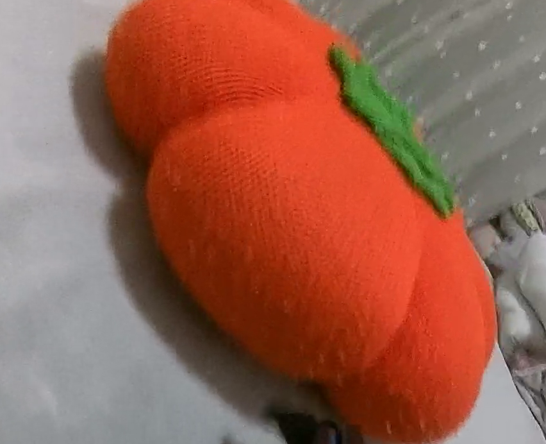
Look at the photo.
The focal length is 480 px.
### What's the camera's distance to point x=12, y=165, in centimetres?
18.4

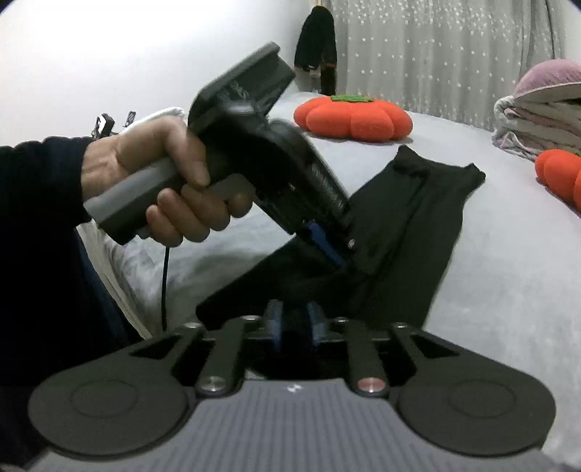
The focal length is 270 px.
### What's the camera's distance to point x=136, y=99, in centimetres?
144.1

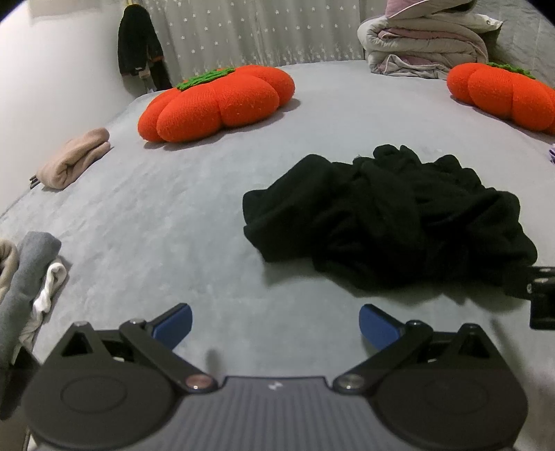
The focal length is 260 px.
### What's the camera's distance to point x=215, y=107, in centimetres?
42.8

